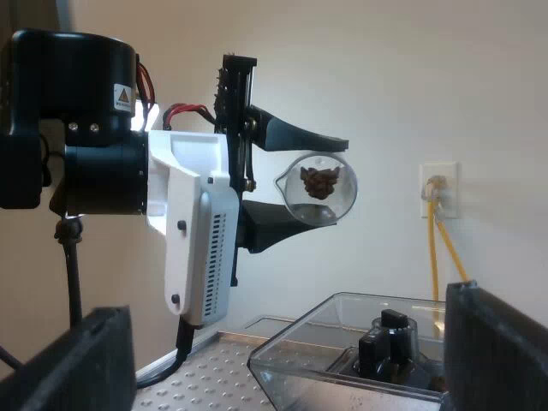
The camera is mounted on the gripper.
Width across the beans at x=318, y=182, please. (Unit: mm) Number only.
24
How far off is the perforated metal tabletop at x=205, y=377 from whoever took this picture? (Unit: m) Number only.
0.459
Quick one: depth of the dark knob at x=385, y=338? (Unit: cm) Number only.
37.1
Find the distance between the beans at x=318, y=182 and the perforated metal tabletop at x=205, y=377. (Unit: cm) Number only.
20.2
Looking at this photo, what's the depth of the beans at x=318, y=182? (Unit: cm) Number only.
39.2
